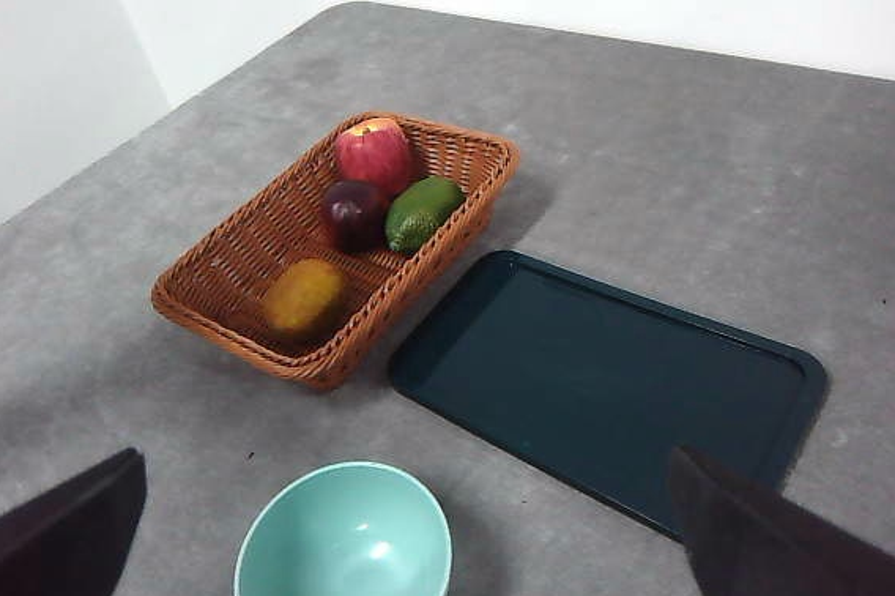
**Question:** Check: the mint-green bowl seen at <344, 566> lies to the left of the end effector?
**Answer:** yep

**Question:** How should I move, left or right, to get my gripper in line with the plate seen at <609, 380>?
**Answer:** My answer: right.

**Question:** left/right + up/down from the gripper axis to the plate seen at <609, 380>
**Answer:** The sideways and vertical offset from the gripper's axis to the plate seen at <609, 380> is 14.0 cm right and 15.9 cm down.

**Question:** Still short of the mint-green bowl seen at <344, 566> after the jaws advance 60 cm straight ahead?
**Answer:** nope

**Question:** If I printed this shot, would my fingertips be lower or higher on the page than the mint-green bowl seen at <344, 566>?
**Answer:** In the shot, the fingertips appear higher than the mint-green bowl seen at <344, 566>.

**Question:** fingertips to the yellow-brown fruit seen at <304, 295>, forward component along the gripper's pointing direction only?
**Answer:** 39.2 cm in the pointing direction.

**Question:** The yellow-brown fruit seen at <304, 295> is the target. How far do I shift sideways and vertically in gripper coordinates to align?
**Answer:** The in-plane displacement from the gripper axis to the yellow-brown fruit seen at <304, 295> amounts to 7.6 cm left and 11.8 cm down.

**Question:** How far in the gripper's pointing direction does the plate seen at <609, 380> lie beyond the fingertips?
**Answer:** 33.4 cm along the approach axis.

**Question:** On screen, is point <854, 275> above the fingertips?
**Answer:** Yep.

